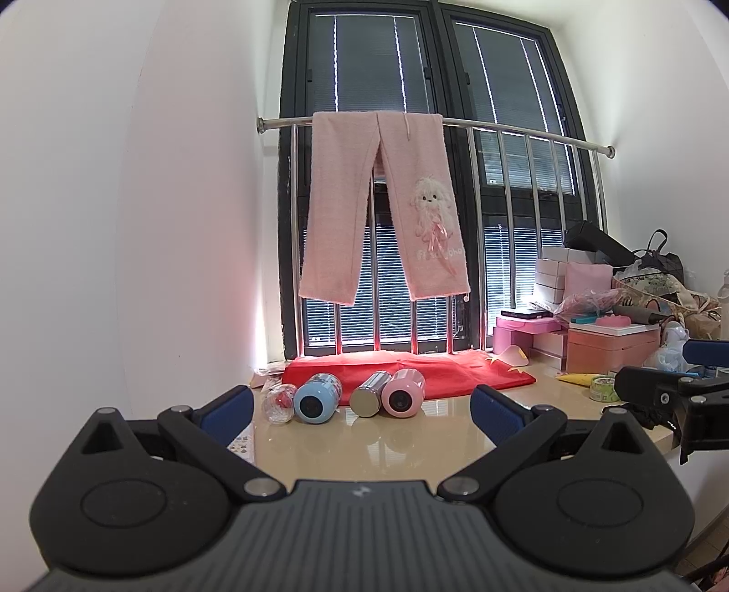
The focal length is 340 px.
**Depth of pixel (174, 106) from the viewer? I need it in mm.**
431

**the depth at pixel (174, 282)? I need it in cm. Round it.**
50

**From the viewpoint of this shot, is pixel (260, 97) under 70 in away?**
Yes

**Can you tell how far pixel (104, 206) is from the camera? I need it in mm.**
295

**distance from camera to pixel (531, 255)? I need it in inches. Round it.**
48

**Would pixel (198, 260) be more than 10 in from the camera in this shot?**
Yes

